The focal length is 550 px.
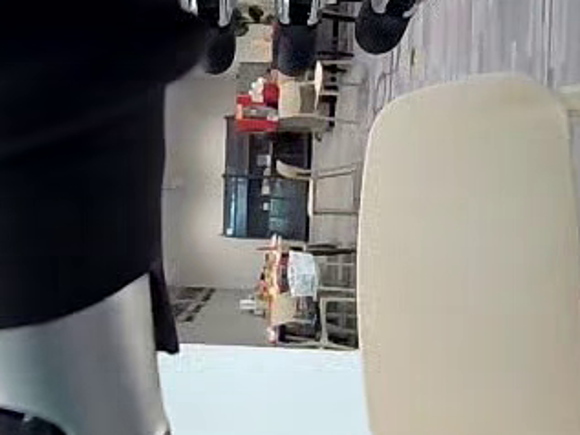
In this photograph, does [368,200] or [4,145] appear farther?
[368,200]

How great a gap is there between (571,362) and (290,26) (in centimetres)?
38.2

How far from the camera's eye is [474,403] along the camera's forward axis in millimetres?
454

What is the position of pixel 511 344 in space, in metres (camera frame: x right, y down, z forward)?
(0.168, 0.097, 0.459)

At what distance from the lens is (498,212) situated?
0.48 meters

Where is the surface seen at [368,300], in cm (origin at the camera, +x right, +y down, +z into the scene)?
(6.6, 7.0, 49.5)

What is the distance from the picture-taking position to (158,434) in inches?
2.94

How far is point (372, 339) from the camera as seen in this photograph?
487 mm

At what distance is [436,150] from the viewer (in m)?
0.50

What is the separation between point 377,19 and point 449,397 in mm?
351

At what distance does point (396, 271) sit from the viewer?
493mm

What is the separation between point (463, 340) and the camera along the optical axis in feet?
1.53

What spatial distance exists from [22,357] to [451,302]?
1.480 ft

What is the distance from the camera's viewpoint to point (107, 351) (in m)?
0.06

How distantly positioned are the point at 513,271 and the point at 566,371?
0.08 meters

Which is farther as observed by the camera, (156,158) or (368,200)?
(368,200)

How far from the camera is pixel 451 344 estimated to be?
46.9 centimetres

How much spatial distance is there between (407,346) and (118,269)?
44.1cm

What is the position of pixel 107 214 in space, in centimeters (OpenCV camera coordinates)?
(-2.0, 0.0, 5.9)

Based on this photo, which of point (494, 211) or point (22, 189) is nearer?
point (22, 189)

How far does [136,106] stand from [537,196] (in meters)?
0.47
